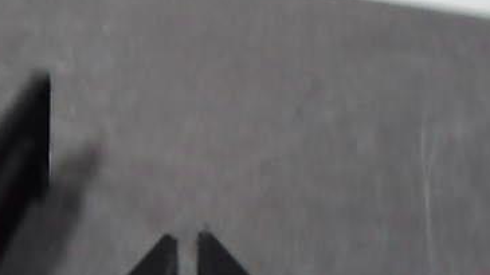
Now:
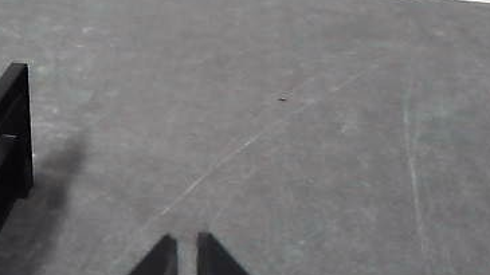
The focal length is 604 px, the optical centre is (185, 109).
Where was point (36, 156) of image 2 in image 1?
[53, 158]
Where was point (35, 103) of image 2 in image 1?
[54, 103]
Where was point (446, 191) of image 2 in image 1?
[459, 215]
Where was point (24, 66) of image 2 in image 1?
[47, 75]
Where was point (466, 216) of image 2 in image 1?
[478, 243]
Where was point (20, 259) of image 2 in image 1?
[33, 264]
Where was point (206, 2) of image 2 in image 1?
[227, 3]
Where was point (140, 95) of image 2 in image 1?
[157, 99]
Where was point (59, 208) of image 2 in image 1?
[73, 214]
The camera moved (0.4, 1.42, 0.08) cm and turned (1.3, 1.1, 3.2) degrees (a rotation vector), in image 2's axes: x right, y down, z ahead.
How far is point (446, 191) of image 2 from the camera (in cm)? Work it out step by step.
In image 1: (459, 215)
Lens distortion: small
Without the rotation = (459, 215) rotated by (-1.3, -1.1, -3.2) degrees = (452, 213)
Shift in y = 213 - 191 = 22 px
Pixels from centre = 213 - 109 = 104 px
Depth = (focal length * move down - pixels from centre * move ahead) / shift = (604 * 1.42 - 104 * 0.08) / 22 = (857.68 - 8.32) / 22 = 849.36 / 22 = 38.6 cm
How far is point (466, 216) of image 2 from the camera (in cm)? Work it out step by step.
In image 1: (478, 243)
Lens distortion: small
Without the rotation = (478, 243) rotated by (-1.3, -1.1, -3.2) degrees = (473, 240)
Shift in y = 240 - 216 = 24 px
Pixels from centre = 240 - 109 = 131 px
Depth = (focal length * move down - pixels from centre * move ahead) / shift = (604 * 1.42 - 131 * 0.08) / 24 = (857.68 - 10.48) / 24 = 847.2 / 24 = 35.3 cm
